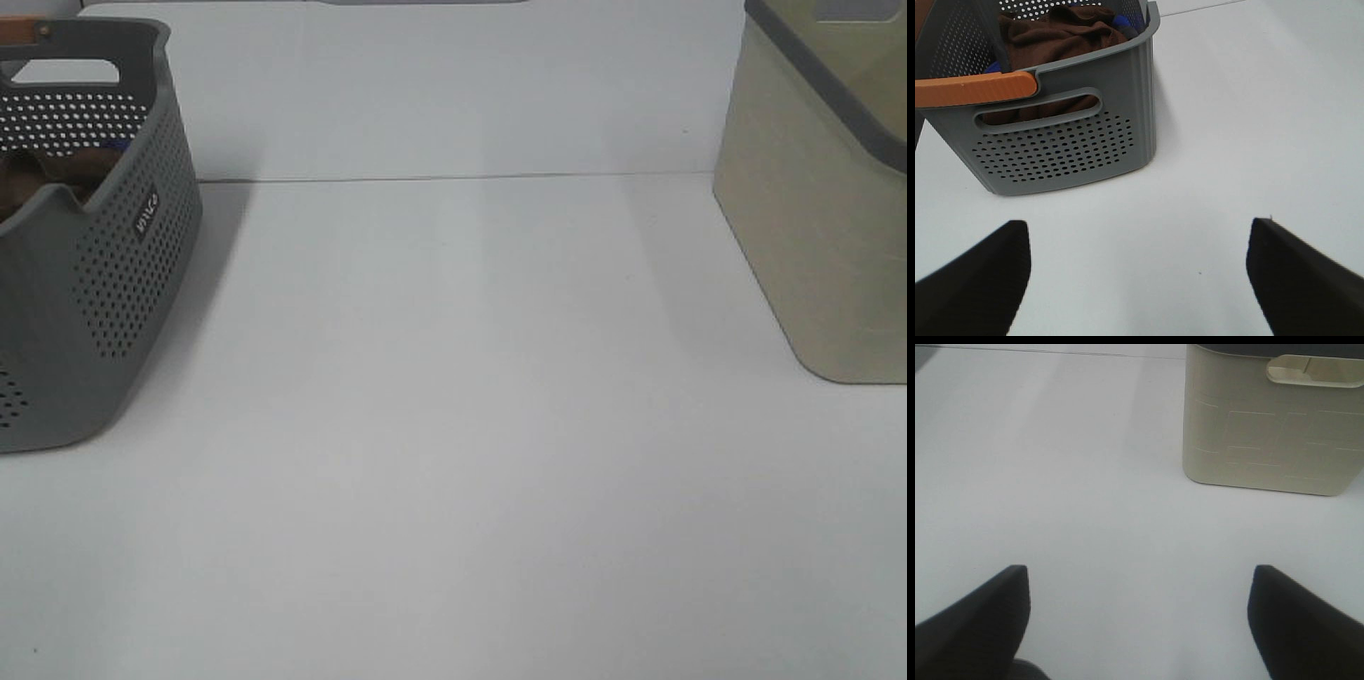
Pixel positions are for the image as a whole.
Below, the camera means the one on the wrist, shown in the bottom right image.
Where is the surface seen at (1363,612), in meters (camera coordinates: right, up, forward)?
(0.227, -0.115, 0.360)

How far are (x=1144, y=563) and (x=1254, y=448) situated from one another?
17.9cm

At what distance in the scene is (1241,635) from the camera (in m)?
0.35

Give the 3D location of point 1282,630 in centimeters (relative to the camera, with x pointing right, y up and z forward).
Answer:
(4.0, -3.6, 9.8)

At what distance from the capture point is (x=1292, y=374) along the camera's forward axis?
1.742ft

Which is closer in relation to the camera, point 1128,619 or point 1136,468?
point 1128,619

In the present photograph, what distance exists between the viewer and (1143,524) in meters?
0.43

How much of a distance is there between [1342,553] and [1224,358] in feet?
0.85

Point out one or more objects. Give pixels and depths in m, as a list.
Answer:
- beige bin [1273, 428]: 0.369 m

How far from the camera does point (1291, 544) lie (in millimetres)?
411

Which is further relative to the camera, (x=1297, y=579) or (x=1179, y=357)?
(x=1179, y=357)

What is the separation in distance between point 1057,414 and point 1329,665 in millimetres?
543

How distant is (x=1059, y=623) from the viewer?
0.35 meters

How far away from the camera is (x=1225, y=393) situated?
1.117ft

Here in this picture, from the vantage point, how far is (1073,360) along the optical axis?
66.7 cm

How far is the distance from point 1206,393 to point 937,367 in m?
0.55

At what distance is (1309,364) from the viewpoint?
0.50 m

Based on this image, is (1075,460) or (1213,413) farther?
(1075,460)
